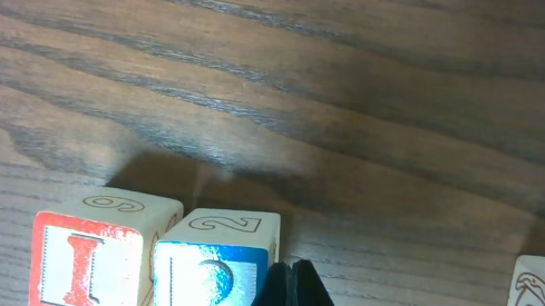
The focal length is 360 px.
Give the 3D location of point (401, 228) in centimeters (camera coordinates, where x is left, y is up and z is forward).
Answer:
(-4.2, -2.4, 11.4)

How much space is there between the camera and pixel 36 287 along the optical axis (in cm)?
9.8

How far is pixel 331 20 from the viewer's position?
0.359 feet

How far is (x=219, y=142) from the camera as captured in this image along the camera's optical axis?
11.8cm

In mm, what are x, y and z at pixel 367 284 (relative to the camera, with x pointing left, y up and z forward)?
(-31, -43, 117)

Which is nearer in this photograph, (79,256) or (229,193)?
(79,256)

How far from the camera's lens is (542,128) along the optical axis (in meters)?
0.10

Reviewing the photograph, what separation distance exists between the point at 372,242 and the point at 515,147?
52 millimetres

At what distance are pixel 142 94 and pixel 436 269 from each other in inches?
4.38

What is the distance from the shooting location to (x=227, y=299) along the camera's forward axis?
9.3cm

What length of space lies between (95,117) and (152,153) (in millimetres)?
22

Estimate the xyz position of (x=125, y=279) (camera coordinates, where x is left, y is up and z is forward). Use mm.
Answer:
(38, -33, 94)

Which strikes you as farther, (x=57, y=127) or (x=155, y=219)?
(x=57, y=127)

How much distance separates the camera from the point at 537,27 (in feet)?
0.34

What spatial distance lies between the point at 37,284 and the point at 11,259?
0.05 m

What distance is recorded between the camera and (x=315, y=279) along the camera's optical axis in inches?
3.16

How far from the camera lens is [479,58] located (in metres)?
0.10

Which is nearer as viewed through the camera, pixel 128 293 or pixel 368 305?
pixel 128 293

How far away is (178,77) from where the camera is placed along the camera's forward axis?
117 mm

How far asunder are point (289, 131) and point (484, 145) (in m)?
0.06
